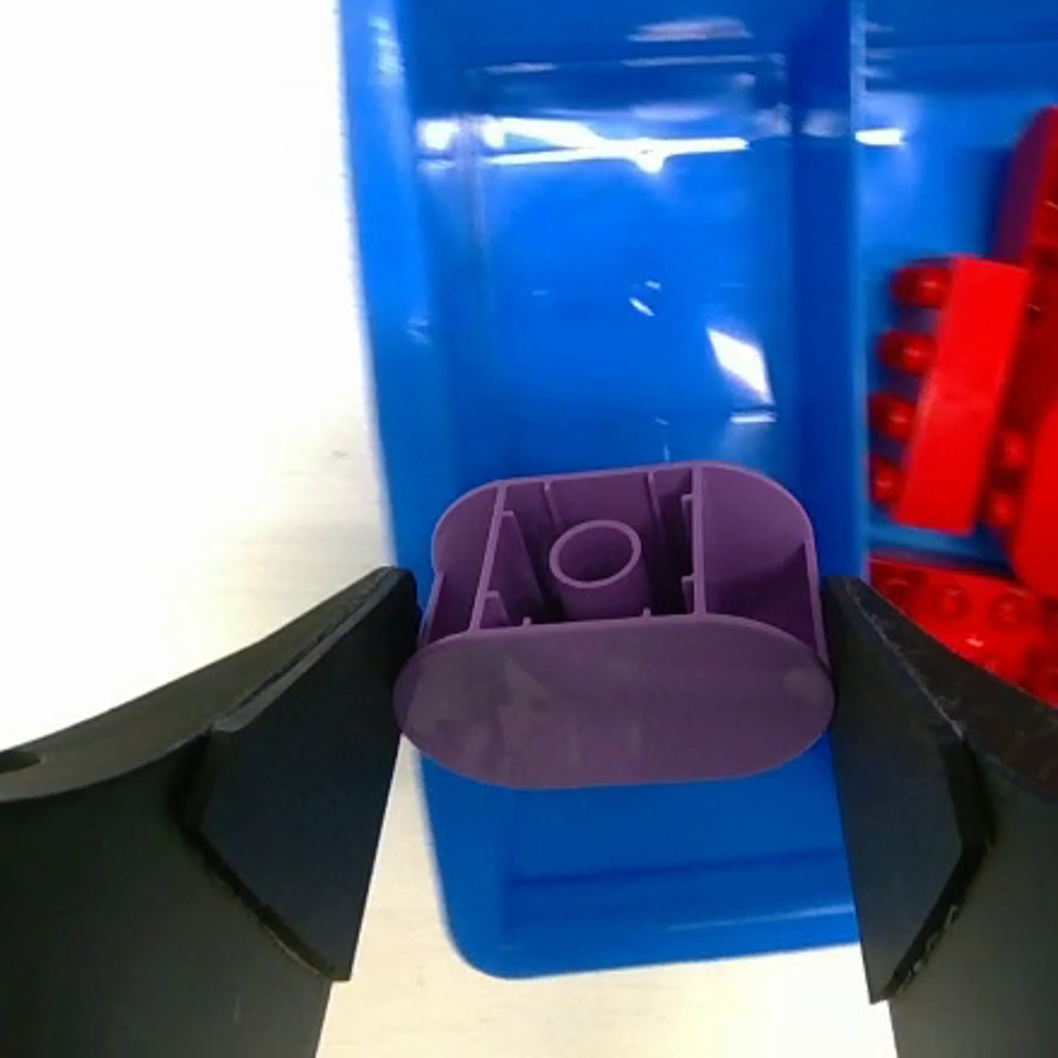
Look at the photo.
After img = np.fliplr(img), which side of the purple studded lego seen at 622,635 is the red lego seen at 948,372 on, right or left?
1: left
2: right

1: left

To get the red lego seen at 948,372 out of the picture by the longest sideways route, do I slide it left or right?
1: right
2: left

2: left

